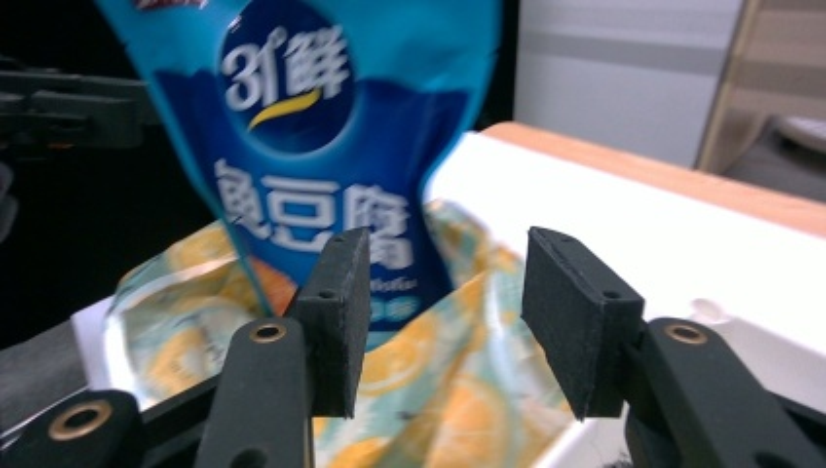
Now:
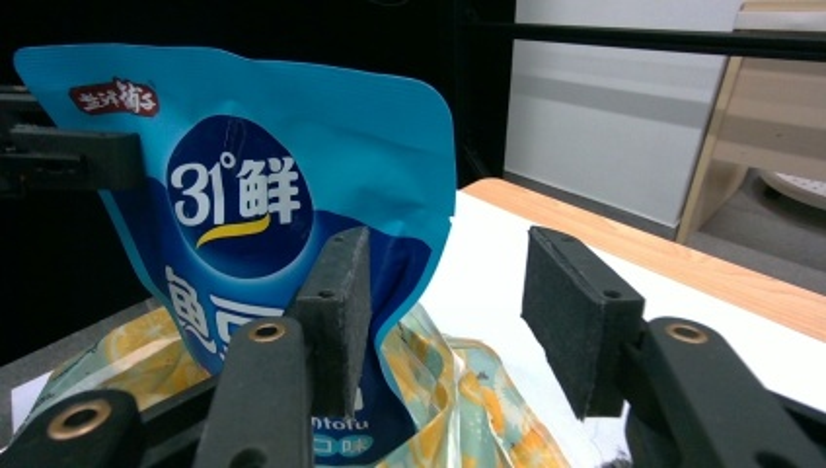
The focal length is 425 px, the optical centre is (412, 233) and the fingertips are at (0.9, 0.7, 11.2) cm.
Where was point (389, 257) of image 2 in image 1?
[430, 112]
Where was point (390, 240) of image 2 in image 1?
[430, 97]
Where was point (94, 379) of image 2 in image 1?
[160, 282]
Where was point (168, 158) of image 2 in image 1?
[221, 43]
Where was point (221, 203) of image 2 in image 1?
[271, 82]
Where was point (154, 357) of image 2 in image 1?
[208, 274]
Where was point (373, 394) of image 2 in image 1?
[421, 252]
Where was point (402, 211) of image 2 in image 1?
[443, 63]
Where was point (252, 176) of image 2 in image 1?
[299, 52]
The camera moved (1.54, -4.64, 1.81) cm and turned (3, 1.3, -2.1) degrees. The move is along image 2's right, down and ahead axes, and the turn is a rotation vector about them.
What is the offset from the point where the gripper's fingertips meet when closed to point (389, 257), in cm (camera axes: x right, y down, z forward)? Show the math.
Same point in image 1: (430, 112)
Lens distortion: small
Corrected for the turn = (430, 112) rotated by (-3, -1.3, 2.1) degrees = (424, 136)
Disparity in y = 136 - 257 = -121 px
Pixels from centre = 136 - 233 = -97 px
Depth = (focal length * move down - pixels from centre * move ahead) / disparity = (425 * (-4.64) - (-97) * 1.81) / (-121) = (-1972 - (-175.57)) / (-121) = -1796.43 / (-121) = 14.8 cm
Right of the camera = (x - centre x) * depth / focal length = (389 - 412) * 14.8 / 425 = -0.8 cm
Down from the camera = (y - centre y) * depth / focal length = (257 - 233) * 14.8 / 425 = 0.8 cm
Offset = (right, down, depth) - fingertips = (-0.8, 0.8, 14.8) - (0.9, 0.7, 11.2) = (-1.7, 0.1, 3.6) cm
Between the fingers? no
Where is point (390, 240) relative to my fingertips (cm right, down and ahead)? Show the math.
Same point in image 1: (430, 97)
Lens distortion: small
Corrected for the turn = (430, 97) rotated by (-3, -1.3, 2.1) degrees = (425, 122)
Disparity in y = 122 - 240 = -118 px
Pixels from centre = 122 - 233 = -111 px
Depth = (focal length * move down - pixels from centre * move ahead) / disparity = (425 * (-4.64) - (-111) * 1.81) / (-118) = (-1972 - (-200.91)) / (-118) = -1771.09 / (-118) = 15.0 cm
Right of the camera = (x - centre x) * depth / focal length = (390 - 412) * 15.0 / 425 = -0.8 cm
Down from the camera = (y - centre y) * depth / focal length = (240 - 233) * 15.0 / 425 = 0.2 cm
Offset = (right, down, depth) - fingertips = (-0.8, 0.2, 15.0) - (0.9, 0.7, 11.2) = (-1.7, -0.5, 3.8) cm
Between the fingers? no
